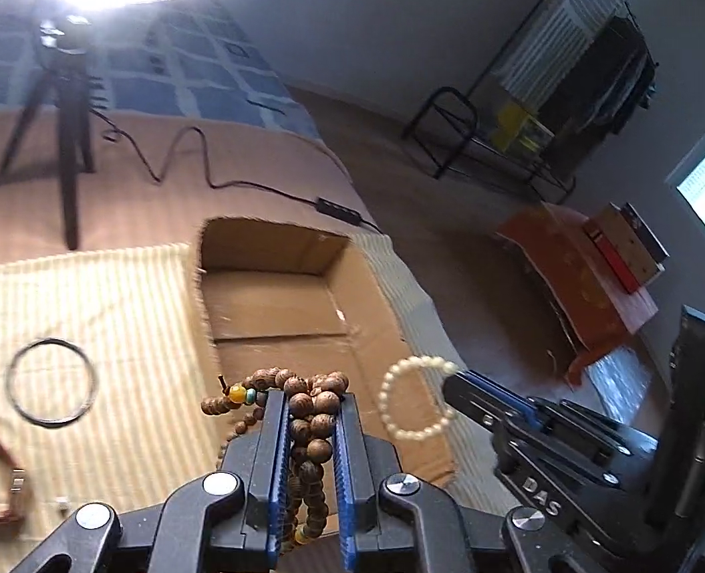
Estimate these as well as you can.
- Depth check: which is nearer the camera, pixel 380,187 or pixel 612,363?
= pixel 380,187
- Depth check: which is nearer the camera, pixel 638,229 or pixel 138,164?
= pixel 138,164
- Work out how far pixel 343,52 is from the camera's viewpoint. (Unit: feet) Round it. Leave out the unit.
= 6
- Check whether the distance from the camera to pixel 639,231 exceeds 10 feet.
= no
- Camera distance of pixel 337,44? (Unit: feet) Round it. Leave out the unit.
= 5
- Measure the straight-line distance from pixel 638,229 to pixel 337,44. (Unit: feet) Round it. Leave out the unit.
= 5
